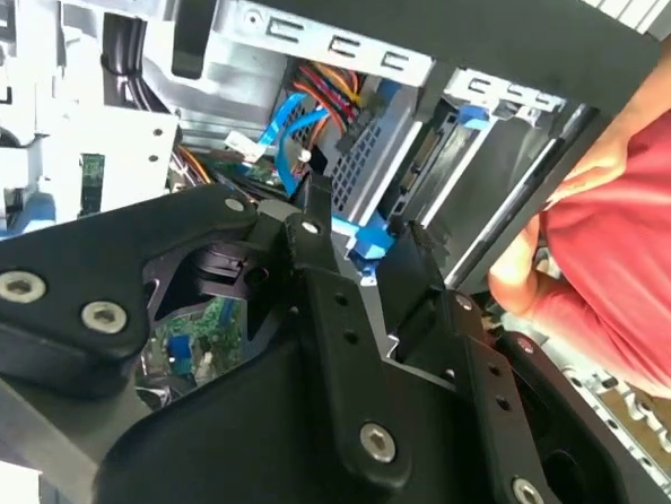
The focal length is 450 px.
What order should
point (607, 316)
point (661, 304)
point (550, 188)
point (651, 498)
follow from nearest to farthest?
point (651, 498)
point (550, 188)
point (661, 304)
point (607, 316)

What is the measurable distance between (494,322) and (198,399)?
8.164 ft

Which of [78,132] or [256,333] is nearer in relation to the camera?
[256,333]

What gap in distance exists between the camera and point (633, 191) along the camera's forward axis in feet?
2.221

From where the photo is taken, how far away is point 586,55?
0.193 metres

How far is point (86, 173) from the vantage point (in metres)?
0.145

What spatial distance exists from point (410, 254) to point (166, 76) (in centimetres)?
23.4

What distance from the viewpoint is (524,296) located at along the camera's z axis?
0.794 meters

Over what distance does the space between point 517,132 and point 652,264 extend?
542mm

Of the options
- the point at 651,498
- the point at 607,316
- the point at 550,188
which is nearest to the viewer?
the point at 651,498

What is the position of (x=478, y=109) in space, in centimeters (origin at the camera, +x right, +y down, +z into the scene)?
(6.8, -6.8, 21.2)

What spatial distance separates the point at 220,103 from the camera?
1.070 feet

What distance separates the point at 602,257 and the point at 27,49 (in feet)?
2.597

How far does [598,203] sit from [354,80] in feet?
2.062

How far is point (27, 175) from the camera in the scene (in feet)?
0.434

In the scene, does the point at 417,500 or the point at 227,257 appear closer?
the point at 417,500

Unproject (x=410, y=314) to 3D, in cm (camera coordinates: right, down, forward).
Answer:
(2.3, 1.9, 13.5)

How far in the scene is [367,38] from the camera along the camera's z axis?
5.77 inches

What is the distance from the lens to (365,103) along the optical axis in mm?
249

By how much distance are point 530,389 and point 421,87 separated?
0.120m

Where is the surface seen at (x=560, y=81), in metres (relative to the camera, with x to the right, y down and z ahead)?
(0.101, -0.076, 0.198)

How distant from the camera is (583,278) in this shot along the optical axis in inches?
29.60

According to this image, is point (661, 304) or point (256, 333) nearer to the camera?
point (256, 333)
